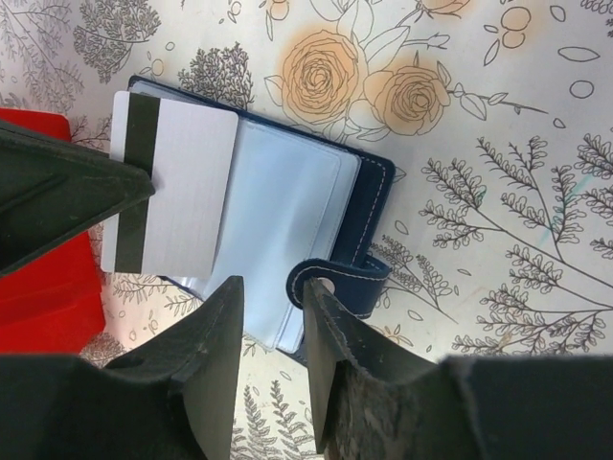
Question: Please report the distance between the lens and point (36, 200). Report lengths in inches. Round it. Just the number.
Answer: 6

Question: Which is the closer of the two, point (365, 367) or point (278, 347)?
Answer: point (365, 367)

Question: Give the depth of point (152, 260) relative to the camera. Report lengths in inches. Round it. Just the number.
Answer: 8

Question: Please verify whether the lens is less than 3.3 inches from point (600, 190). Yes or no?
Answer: no

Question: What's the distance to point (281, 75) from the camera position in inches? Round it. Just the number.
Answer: 7

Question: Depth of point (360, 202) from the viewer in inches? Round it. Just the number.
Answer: 7

